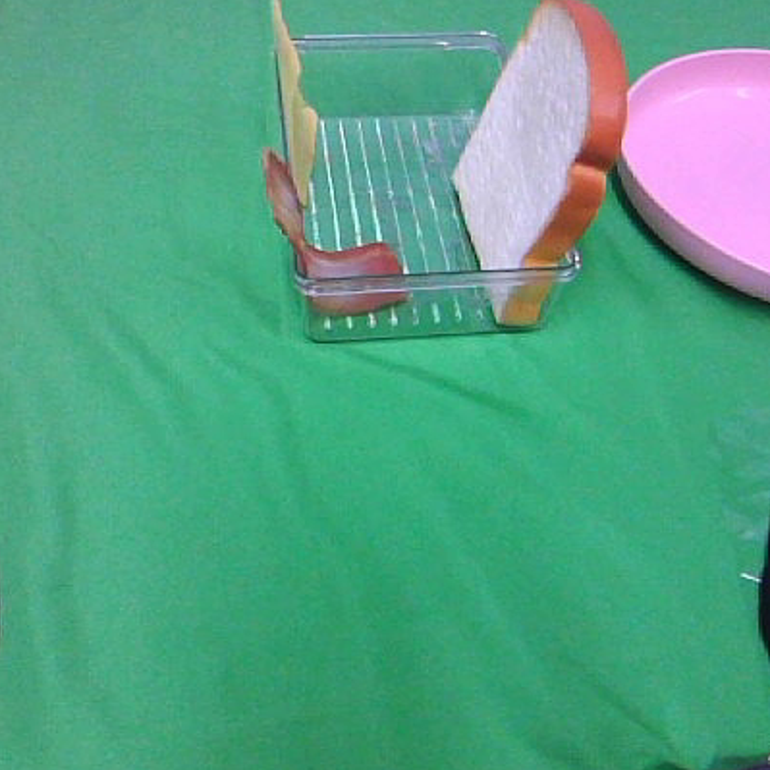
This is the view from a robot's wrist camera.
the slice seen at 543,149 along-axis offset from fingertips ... 0.33 meters
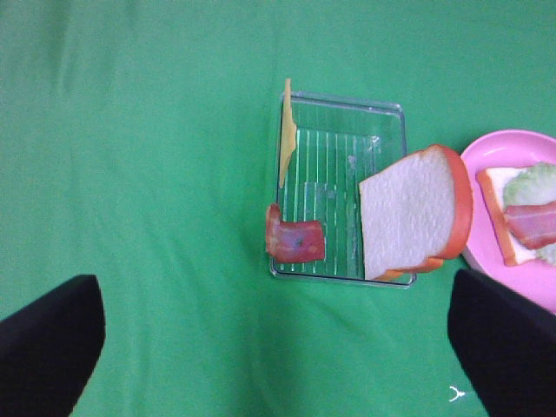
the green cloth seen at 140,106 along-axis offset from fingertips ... 0.36 meters
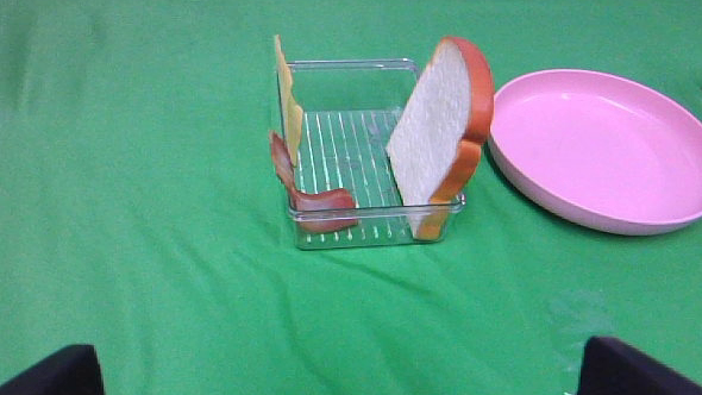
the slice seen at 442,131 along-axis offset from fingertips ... 0.33 meters
